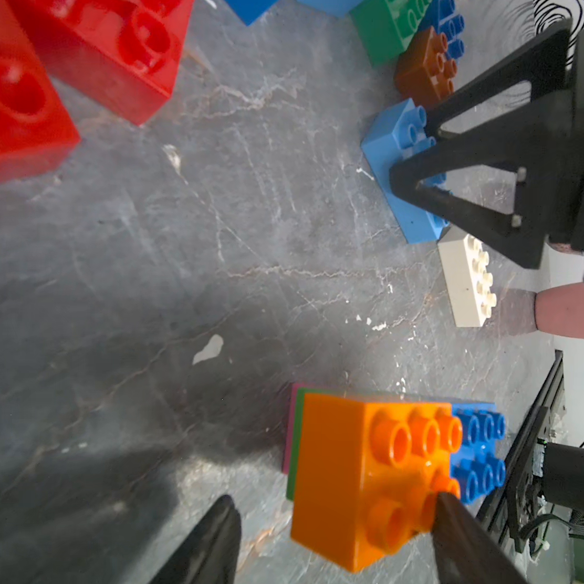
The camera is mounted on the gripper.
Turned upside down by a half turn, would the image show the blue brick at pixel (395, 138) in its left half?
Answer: Yes
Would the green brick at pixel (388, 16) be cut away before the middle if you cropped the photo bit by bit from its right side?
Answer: Yes
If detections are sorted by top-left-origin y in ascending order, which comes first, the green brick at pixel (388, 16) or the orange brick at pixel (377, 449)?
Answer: The green brick
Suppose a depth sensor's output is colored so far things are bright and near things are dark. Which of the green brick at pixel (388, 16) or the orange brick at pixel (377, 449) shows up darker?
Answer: The orange brick
